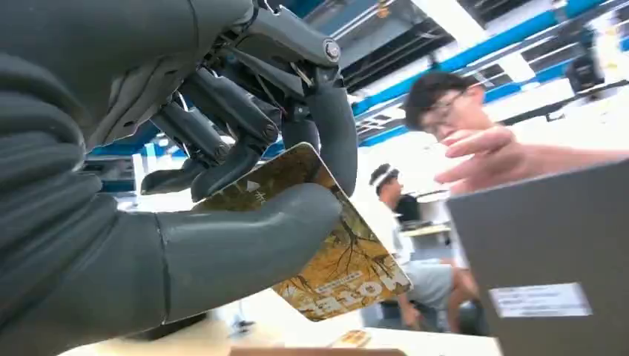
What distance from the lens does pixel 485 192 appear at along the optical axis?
293mm

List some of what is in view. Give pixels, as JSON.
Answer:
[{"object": "golden-brown card", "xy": [342, 259]}]
